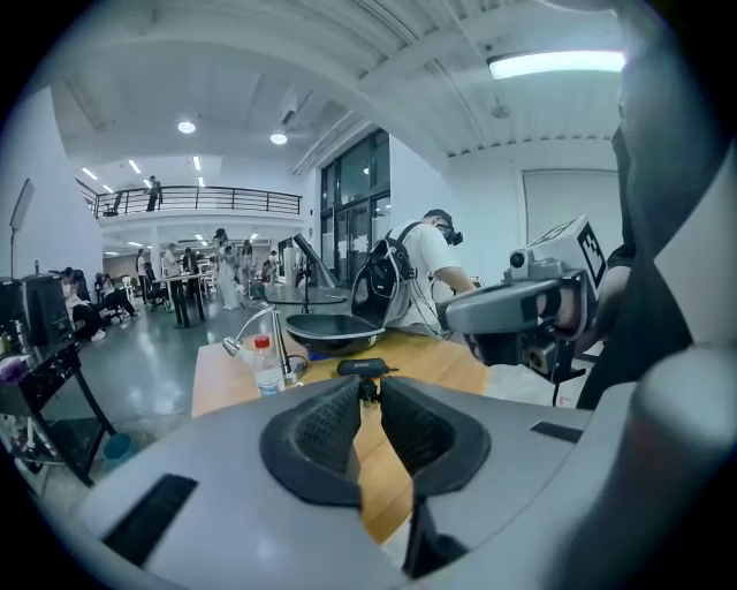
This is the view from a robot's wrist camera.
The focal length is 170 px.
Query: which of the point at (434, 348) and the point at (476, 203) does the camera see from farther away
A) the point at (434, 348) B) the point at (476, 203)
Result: B
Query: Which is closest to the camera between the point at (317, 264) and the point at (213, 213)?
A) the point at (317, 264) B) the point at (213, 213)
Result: A
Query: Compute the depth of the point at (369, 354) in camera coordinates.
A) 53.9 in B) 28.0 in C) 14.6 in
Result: B
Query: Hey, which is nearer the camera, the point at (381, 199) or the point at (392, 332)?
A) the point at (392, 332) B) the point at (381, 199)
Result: A
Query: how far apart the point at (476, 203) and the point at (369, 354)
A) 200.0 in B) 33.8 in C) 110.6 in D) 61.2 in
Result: C
